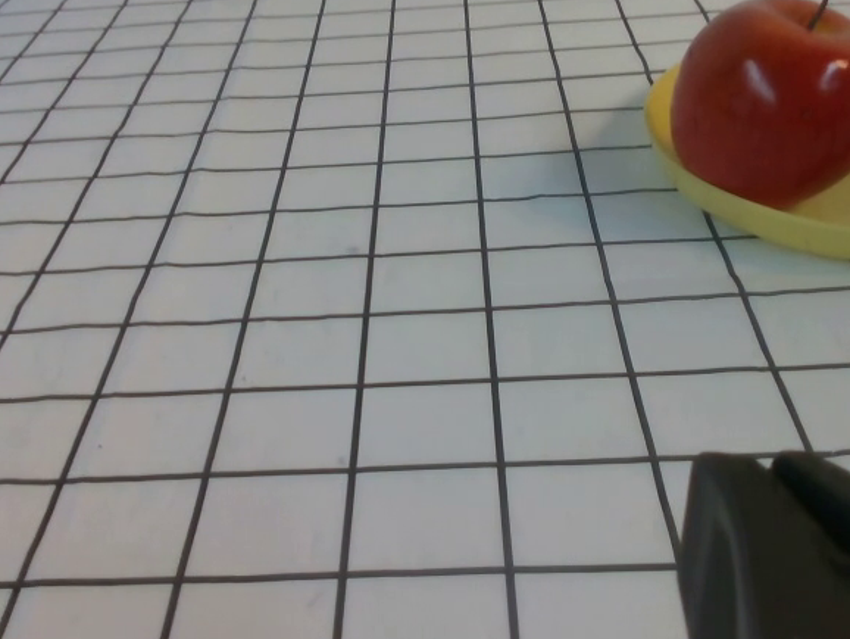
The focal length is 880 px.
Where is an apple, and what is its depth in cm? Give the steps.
Pixel: (781, 97)
Opposite edges: (716, 18), (837, 180)
Size in pixels = sqrt((837 - 716)**2 + (180 - 18)**2) = 202 px
Real size ~ 7.8 cm
Depth = focal length * real size / size in pixels = 880 * 7.8 / 202 = 34.0 cm
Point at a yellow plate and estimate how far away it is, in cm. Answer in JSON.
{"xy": [843, 223], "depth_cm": 36.8}
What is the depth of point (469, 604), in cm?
24.8
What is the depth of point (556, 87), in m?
0.48
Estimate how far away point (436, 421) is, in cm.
30.1
